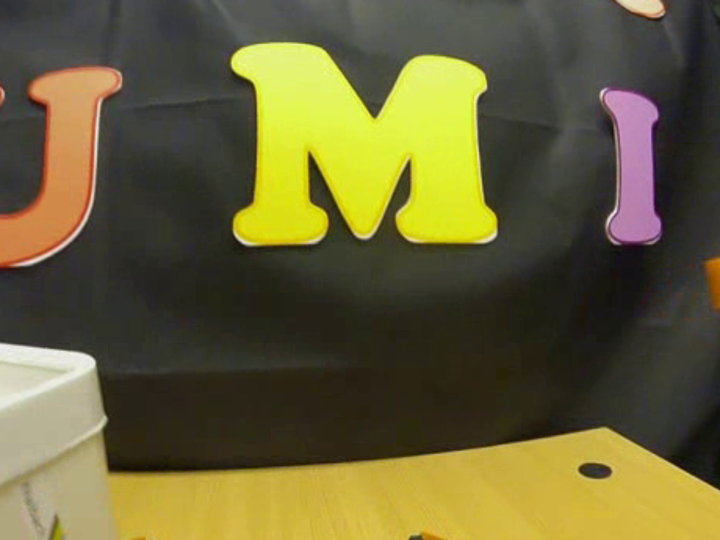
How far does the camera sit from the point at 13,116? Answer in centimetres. That's 51.1 cm.
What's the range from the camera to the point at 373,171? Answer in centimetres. About 63.1 cm from the camera.
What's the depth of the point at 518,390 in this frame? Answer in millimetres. Roughly 718 mm.
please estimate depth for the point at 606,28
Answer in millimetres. Estimated at 725 mm.
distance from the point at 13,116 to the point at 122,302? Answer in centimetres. I'd say 32.7 cm.
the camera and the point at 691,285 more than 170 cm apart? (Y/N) N
